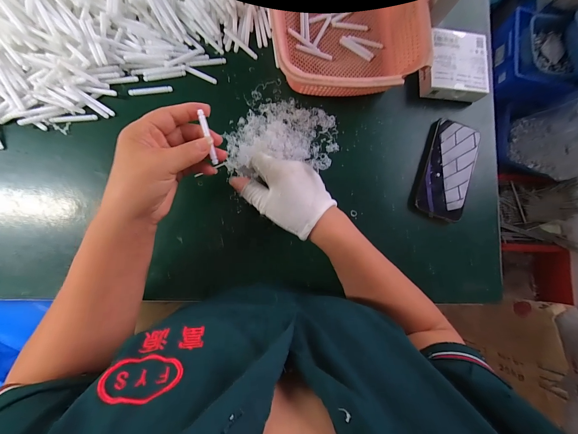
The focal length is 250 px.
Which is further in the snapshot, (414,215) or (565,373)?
(565,373)

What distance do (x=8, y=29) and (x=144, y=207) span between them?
0.31m

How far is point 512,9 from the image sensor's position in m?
0.93

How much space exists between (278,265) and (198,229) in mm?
126

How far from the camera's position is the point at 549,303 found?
0.63 metres

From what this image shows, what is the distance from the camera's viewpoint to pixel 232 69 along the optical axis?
0.38 meters

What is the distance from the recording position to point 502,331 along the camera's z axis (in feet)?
2.31

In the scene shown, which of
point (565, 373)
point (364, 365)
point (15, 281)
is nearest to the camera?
point (364, 365)

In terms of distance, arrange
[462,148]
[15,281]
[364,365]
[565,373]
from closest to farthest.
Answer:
[364,365], [15,281], [462,148], [565,373]

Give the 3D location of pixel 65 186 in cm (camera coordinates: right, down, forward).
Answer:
(-30.1, -4.0, 33.9)

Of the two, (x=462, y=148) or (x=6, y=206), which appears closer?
(x=6, y=206)

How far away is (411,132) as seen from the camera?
15.94 inches

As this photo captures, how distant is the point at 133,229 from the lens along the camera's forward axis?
24.4cm

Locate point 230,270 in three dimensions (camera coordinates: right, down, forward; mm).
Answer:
(-84, 76, 360)

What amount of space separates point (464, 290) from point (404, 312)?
0.527ft

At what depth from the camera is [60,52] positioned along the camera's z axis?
13.00 inches

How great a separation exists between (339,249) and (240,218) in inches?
6.05

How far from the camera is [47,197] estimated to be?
33.4 centimetres

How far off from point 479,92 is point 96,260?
1.809ft

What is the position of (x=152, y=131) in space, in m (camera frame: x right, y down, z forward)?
(-0.135, -0.084, 0.248)

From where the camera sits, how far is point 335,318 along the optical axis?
22.6 cm

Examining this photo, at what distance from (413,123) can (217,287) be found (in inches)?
15.66

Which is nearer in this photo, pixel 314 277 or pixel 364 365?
pixel 364 365
